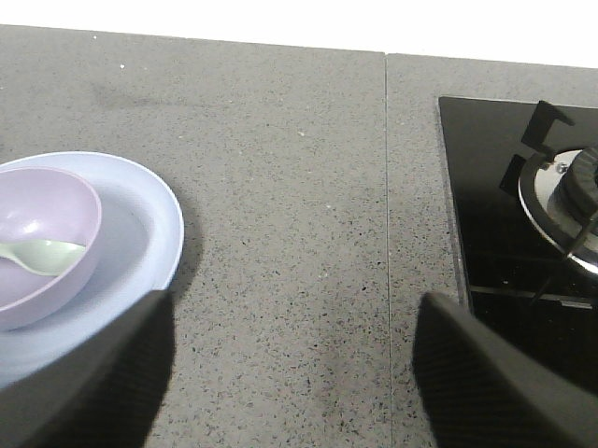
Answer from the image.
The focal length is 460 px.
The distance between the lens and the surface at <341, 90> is 57.0 centimeters.
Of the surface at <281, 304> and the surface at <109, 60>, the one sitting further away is the surface at <109, 60>.
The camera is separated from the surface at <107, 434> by 8.0 centimeters.
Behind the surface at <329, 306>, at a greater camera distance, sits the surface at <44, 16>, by 30.2 centimeters.
